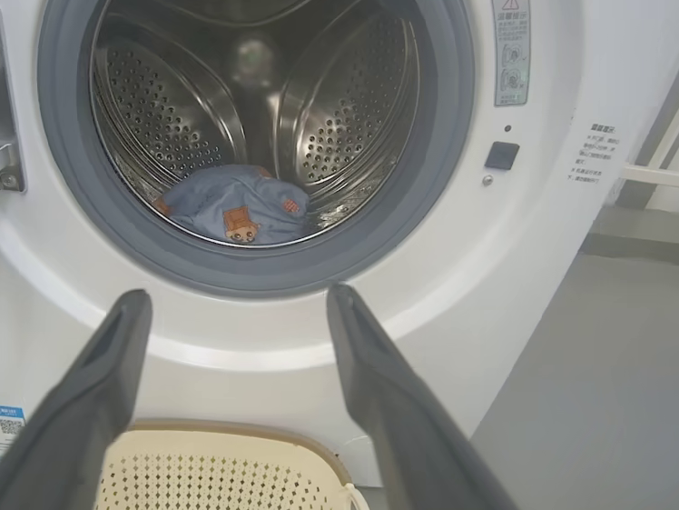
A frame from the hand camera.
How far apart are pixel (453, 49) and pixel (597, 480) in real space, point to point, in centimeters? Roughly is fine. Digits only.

63

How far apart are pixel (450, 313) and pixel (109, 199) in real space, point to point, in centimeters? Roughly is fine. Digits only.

31

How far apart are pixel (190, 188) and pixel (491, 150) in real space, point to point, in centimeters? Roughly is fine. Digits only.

31

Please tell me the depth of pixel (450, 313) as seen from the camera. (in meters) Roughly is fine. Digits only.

0.43

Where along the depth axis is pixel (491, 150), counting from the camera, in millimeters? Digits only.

367

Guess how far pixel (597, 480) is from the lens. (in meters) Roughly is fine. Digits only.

0.68

